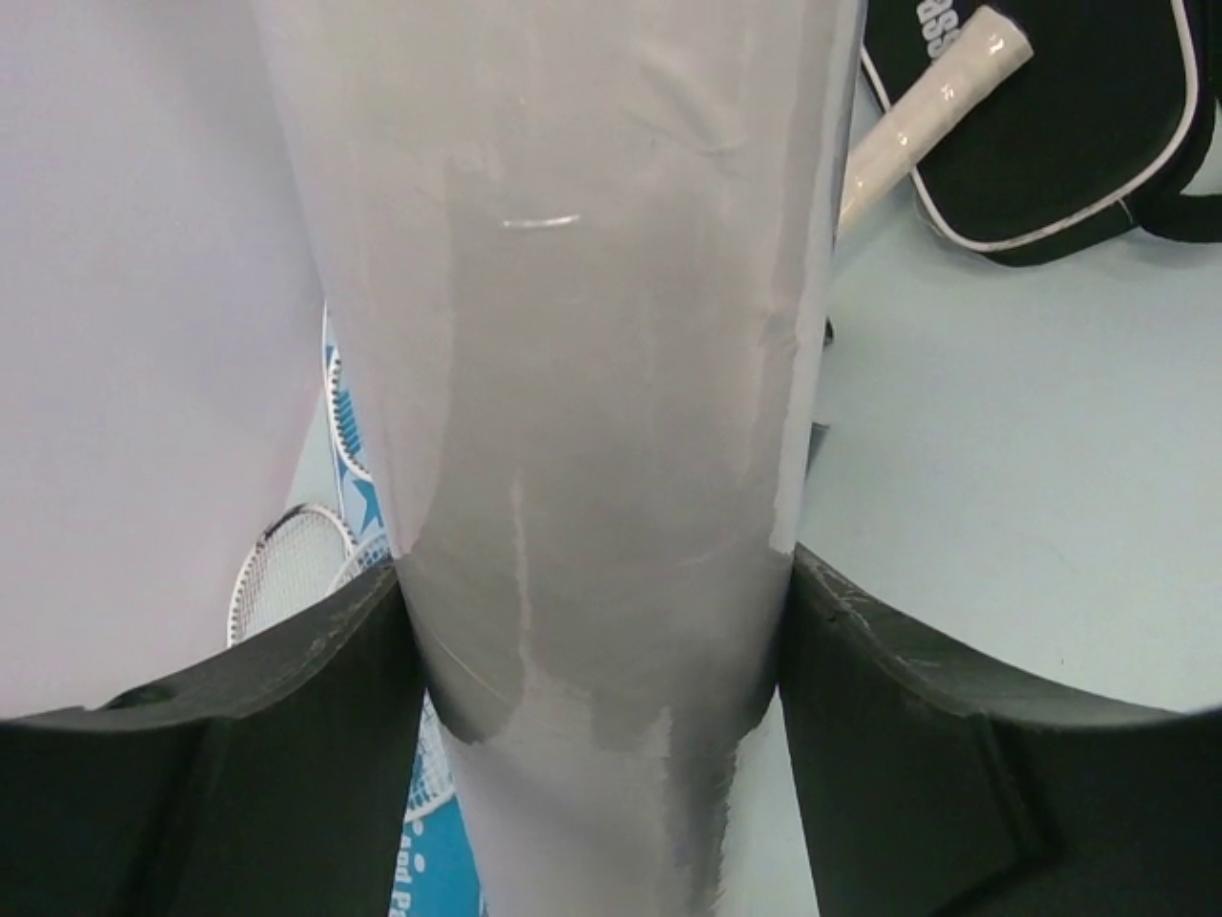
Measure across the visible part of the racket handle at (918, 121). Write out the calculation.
True span ≈ 2.6 cm
Endpoints: (898, 101), (939, 141)
Span in the image = √((939 − 898)² + (141 − 101)²) = 57 px
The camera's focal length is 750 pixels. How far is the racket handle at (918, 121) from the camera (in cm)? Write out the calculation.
Distance = focal length × true span / span in the image = 750 × 2.6 / 57 = 34.2 cm
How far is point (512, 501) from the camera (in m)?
0.088
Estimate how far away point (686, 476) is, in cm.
8.8
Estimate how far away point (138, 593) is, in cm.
67.7
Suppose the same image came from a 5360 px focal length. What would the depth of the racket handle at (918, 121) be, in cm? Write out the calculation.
Distance = focal length × true span / span in the image = 5360 × 2.6 / 57 = 244.5 cm
